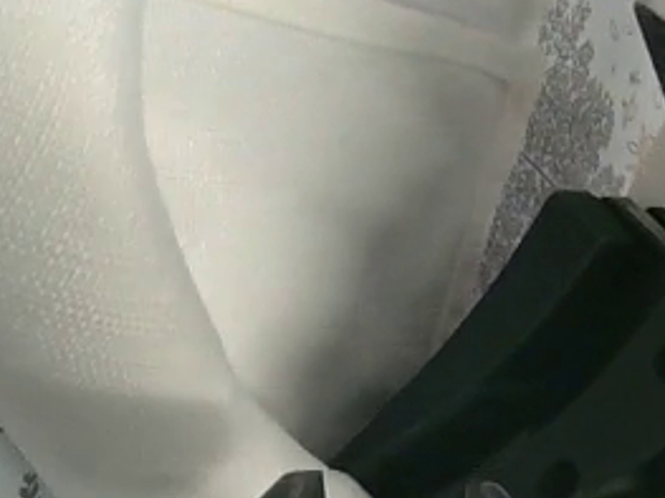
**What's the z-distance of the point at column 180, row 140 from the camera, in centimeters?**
Roughly 18.0 cm.

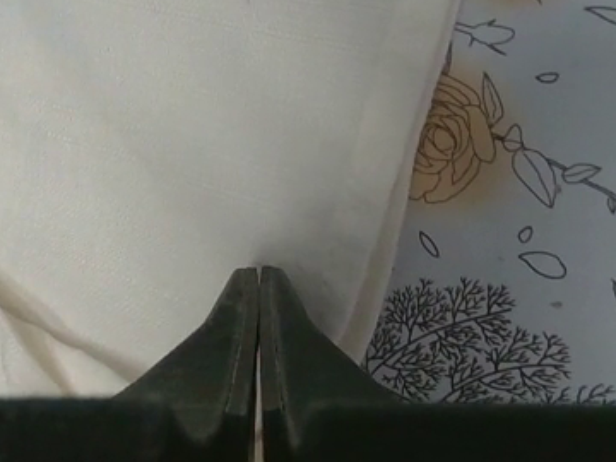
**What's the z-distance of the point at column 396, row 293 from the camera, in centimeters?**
Roughly 14.3 cm.

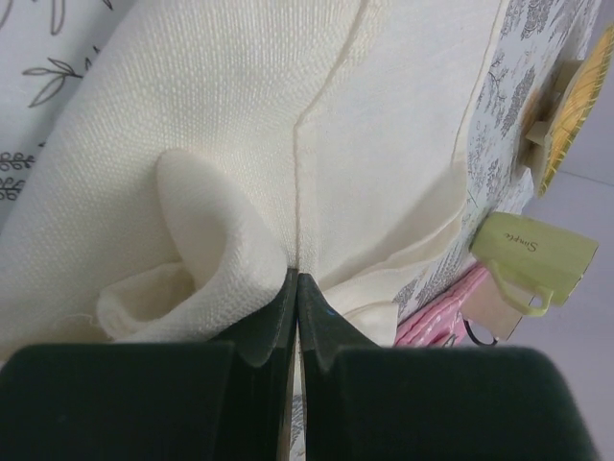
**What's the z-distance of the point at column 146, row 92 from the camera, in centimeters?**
Roughly 7.8 cm.

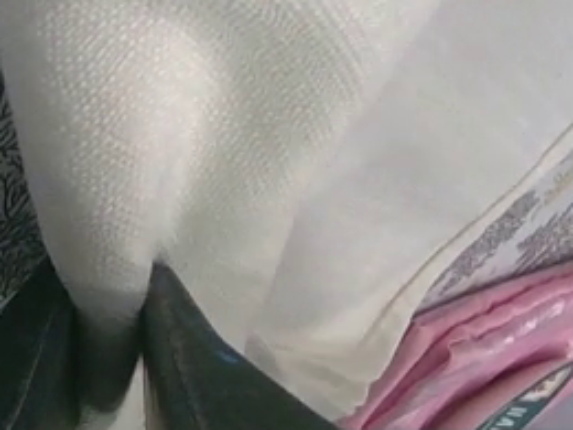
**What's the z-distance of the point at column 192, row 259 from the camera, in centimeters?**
Roughly 14.7 cm.

